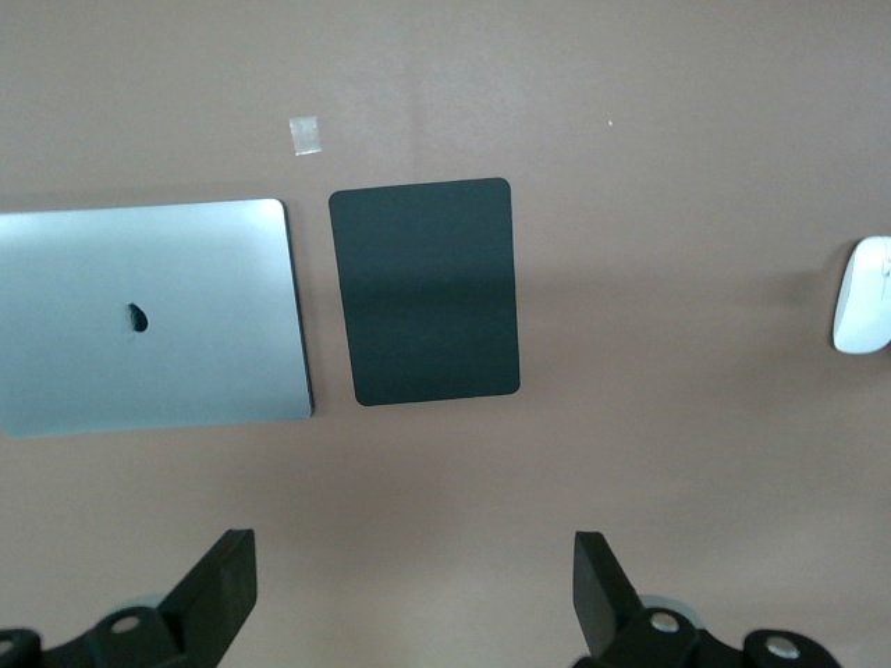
Measured left/right from the fingertips, the silver laptop sits 0.268 metres left.
The approach depth from the fingertips to the silver laptop is about 0.337 metres.
The gripper's vertical error to the silver laptop, expressed in its own frame, is 0.055 metres up.
